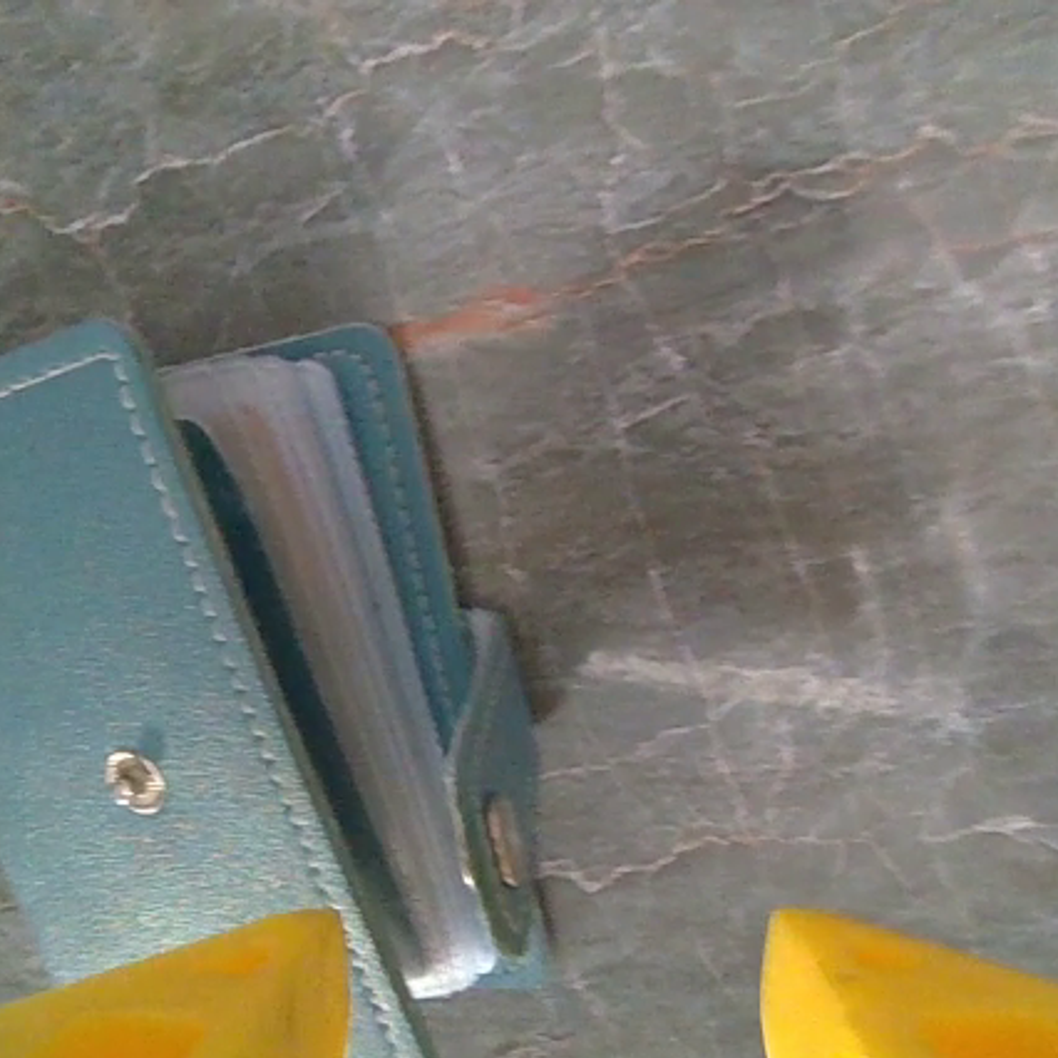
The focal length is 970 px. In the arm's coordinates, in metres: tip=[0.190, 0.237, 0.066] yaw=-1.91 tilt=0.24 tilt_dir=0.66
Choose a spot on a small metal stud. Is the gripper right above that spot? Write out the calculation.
Small metal stud: at (135, 781)
Spot straight below the gripper: (626, 720)
Gap right in the image ~ -0.056 m
Gap up in the image ~ 0.003 m
Image right, in the arm's axes = (cos(yaw), sin(yaw)) = (cos(-1.91), sin(-1.91)) = (-0.333, -0.943)
Image up, in the arm's axes = (-sin(yaw), cos(yaw)) = (0.943, -0.333)
Move = gap right * image right + gap up * image up = -0.056 * (-0.333, -0.943) + 0.003 * (0.943, -0.333) = (0.021, 0.052) m
Target = tip + move = (0.190, 0.237) + (0.021, 0.052) = (0.211, 0.289) m
Distance to move = sqrt(0.021**2 + 0.052**2) = 0.056 m
Lined up (within 0.02 m)? 0.056 >= 0.02, so no
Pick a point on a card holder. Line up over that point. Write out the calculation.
Card holder: at (26, 522)
Spot straight below the gripper: (626, 720)
Gap right in the image ~ -0.065 m
Gap up in the image ~ 0.034 m
Image right, in the arm's axes = (cos(yaw), sin(yaw)) = (cos(-1.91), sin(-1.91)) = (-0.333, -0.943)
Image up, in the arm's axes = (-sin(yaw), cos(yaw)) = (0.943, -0.333)
Move = gap right * image right + gap up * image up = -0.065 * (-0.333, -0.943) + 0.034 * (0.943, -0.333) = (0.054, 0.050) m
Target = tip + move = (0.190, 0.237) + (0.054, 0.050) = (0.244, 0.287) m
Distance to move = sqrt(0.054**2 + 0.050**2) = 0.074 m
Lined up before moving (within 0.02 m)? 0.074 >= 0.02, so no
